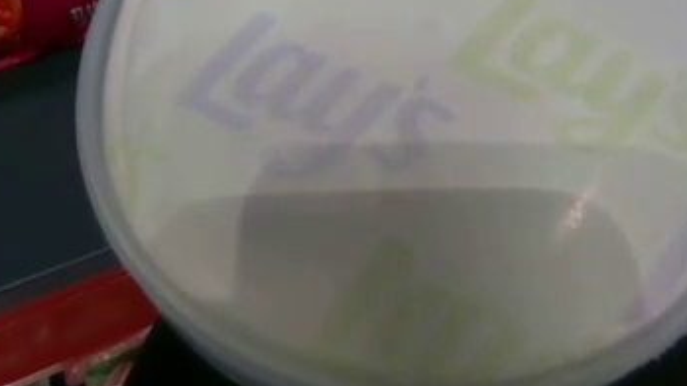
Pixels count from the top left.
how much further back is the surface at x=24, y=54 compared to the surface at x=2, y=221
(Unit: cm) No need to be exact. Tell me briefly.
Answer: 6 centimetres more distance.
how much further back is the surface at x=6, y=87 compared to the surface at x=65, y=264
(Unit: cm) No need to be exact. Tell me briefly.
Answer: 8 centimetres more distance.
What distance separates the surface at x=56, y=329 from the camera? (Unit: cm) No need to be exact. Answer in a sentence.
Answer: Its depth is about 30 centimetres.
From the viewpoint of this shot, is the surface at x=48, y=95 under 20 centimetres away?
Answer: no
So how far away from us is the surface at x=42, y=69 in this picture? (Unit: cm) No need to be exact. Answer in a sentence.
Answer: I'd estimate 39 centimetres.
